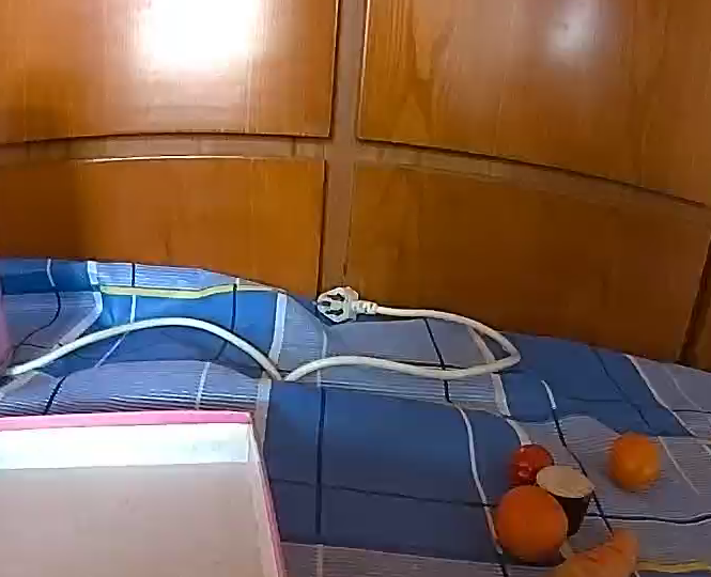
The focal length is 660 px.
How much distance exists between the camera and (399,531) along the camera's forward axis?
31.1cm

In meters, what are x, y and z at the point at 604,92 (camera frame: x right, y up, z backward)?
(0.225, 0.192, -0.558)

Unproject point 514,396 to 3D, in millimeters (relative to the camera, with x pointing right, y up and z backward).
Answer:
(117, -75, -467)

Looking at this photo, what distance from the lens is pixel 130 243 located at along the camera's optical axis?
56.5cm

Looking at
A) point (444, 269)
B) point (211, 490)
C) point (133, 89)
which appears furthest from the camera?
point (444, 269)

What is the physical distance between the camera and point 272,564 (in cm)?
23.4

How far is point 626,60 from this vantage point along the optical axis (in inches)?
21.61

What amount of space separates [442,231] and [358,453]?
0.271m

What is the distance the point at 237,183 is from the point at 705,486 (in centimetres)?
43.7

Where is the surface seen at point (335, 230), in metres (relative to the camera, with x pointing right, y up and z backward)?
(-0.017, 0.052, -0.584)

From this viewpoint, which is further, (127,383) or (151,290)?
(151,290)

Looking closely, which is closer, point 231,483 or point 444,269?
point 231,483

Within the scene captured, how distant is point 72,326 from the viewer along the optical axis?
0.510 meters

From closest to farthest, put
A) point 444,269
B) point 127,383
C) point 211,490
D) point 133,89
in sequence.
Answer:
point 211,490 → point 127,383 → point 133,89 → point 444,269

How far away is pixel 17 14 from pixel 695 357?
73.1 cm

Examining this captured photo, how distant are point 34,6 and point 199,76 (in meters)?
0.165

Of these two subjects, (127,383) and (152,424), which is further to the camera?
(127,383)

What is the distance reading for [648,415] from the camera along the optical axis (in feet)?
1.596

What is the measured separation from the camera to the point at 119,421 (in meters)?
0.325

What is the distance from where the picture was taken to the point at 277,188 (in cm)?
56.6

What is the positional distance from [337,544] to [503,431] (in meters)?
0.165

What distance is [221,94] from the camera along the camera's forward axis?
539mm

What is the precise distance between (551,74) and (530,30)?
4.3cm
